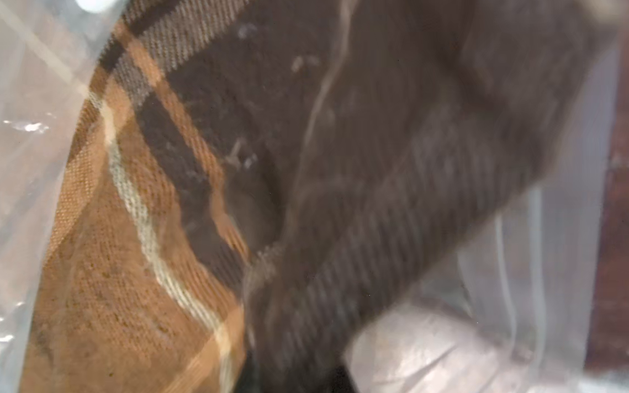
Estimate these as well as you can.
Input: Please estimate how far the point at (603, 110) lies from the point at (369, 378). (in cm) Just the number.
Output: 12.5
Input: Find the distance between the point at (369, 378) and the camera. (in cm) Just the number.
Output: 16.4
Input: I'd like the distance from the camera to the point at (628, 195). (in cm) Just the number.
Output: 12.3
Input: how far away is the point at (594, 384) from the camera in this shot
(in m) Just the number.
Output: 0.132
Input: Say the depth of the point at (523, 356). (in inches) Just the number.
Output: 5.5
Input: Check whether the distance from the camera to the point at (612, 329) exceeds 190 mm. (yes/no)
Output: no
